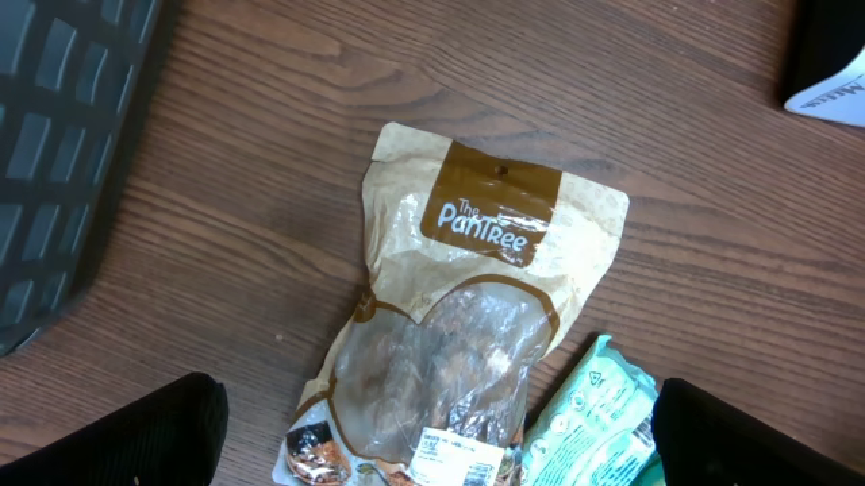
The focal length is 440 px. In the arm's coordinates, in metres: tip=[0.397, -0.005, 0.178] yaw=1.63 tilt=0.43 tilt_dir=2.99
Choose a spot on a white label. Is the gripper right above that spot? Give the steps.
White label: at (454, 459)
Where the gripper would land: (406, 295)
Gap right in the picture ≈ 0.027 m
Gap up in the picture ≈ -0.095 m
Picture right, in the arm's axes = (cos(yaw), sin(yaw)) = (cos(1.63), sin(1.63)) = (-0.059, 0.998)
Picture up, in the arm's axes = (-sin(yaw), cos(yaw)) = (-0.998, -0.059)
Move = gap right * picture right + gap up * picture up = 0.027 * (-0.059, 0.998) + (-0.095) * (-0.998, -0.059) = (0.093, 0.033) m
New position = tip + move = (0.397, -0.005) + (0.093, 0.033) = (0.490, 0.028) m
Distance to move = sqrt(0.093^2 + 0.033^2) = 0.099 m
Lined up (within 0.02 m)? 0.099 >= 0.02, so no
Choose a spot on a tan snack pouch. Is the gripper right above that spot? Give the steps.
Tan snack pouch: at (493, 230)
Where the gripper would land: (406, 295)
Gap right in the picture ≈ 0.049 m
Gap up in the picture ≈ 0.036 m
Picture right, in the arm's axes = (cos(yaw), sin(yaw)) = (cos(1.63), sin(1.63)) = (-0.059, 0.998)
Picture up, in the arm's axes = (-sin(yaw), cos(yaw)) = (-0.998, -0.059)
Move = gap right * picture right + gap up * picture up = 0.049 * (-0.059, 0.998) + 0.036 * (-0.998, -0.059) = (-0.039, 0.047) m
New position = tip + move = (0.397, -0.005) + (-0.039, 0.047) = (0.358, 0.042) m
Distance to move = sqrt((-0.039)^2 + 0.047^2) = 0.061 m
Lined up (within 0.02 m)? 0.061 >= 0.02, so no
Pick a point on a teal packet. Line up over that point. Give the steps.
Teal packet: at (589, 444)
Where the gripper would land: (406, 295)
Gap right in the picture ≈ 0.114 m
Gap up in the picture ≈ -0.096 m
Picture right, in the arm's axes = (cos(yaw), sin(yaw)) = (cos(1.63), sin(1.63)) = (-0.059, 0.998)
Picture up, in the arm's axes = (-sin(yaw), cos(yaw)) = (-0.998, -0.059)
Move = gap right * picture right + gap up * picture up = 0.114 * (-0.059, 0.998) + (-0.096) * (-0.998, -0.059) = (0.089, 0.119) m
New position = tip + move = (0.397, -0.005) + (0.089, 0.119) = (0.486, 0.114) m
Distance to move = sqrt(0.089^2 + 0.119^2) = 0.149 m
Lined up before the move (within 0.02 m)? 0.149 >= 0.02, so no
